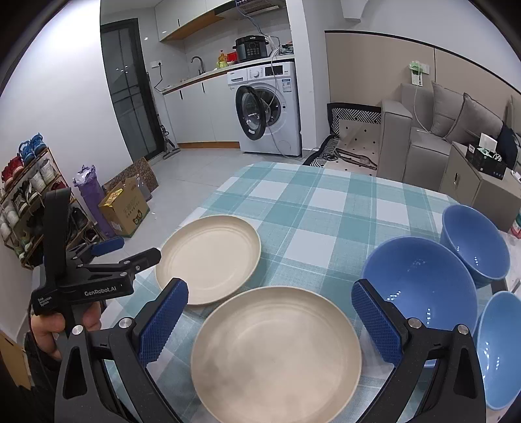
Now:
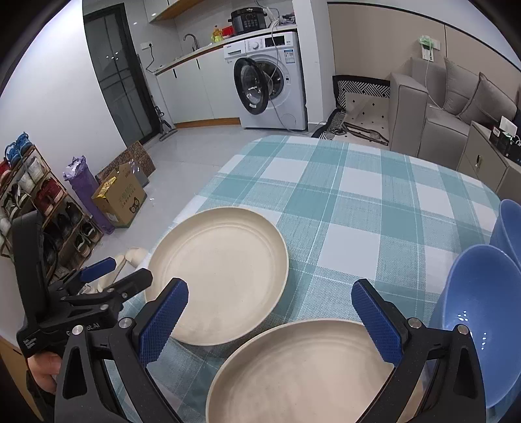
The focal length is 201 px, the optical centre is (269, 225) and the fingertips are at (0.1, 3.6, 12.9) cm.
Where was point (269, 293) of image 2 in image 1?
[245, 274]
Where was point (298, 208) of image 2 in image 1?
[275, 218]
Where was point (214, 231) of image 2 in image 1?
[210, 232]
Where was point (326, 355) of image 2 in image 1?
[283, 317]
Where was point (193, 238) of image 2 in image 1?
[194, 237]
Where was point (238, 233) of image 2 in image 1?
[228, 234]
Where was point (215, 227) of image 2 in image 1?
[211, 229]
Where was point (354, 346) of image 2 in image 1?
[305, 310]
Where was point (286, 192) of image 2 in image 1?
[267, 206]
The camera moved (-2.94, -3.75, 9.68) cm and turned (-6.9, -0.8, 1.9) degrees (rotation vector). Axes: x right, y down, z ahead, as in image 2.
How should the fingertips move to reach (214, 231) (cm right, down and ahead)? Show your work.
Match in image 1: (210, 232)
Lens distortion: small
With the camera's turn undone = (210, 232) rotated by (6.9, 0.8, -1.9) degrees = (213, 210)
Parallax in y = 210 − 231 = -21 px
Pixels from centre = 210 − 225 = -15 px
Depth = (focal length × move down − pixels from centre × move ahead) ÷ parallax = (201 × (-3.75) − (-15) × 9.68) ÷ (-21) = (-753.75 − (-145.2)) ÷ (-21) = -608.55 ÷ (-21) = 29.0 cm
Right of the camera ≈ -8.3 cm
Down from the camera ≈ 0.8 cm
From the fingertips = (right, down, depth) − fingertips = (-8.3, 0.8, 29.0) − (0.1, 3.6, 12.9) = (-8.4, -2.8, 16.1) cm
Is that point where the fingertips would close? no
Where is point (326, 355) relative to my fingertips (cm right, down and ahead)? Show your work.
Match in image 1: (283, 317)
Lens distortion: too large to triangulate
Estimated depth ≈ 16.0 cm
Right of the camera ≈ 5.5 cm
Down from the camera ≈ 12.7 cm
From the fingertips = (right, down, depth) − fingertips = (5.5, 12.7, 16.0) − (0.1, 3.6, 12.9) = (5.4, 9.1, 3.1) cm
Is that point where the fingertips would close? no
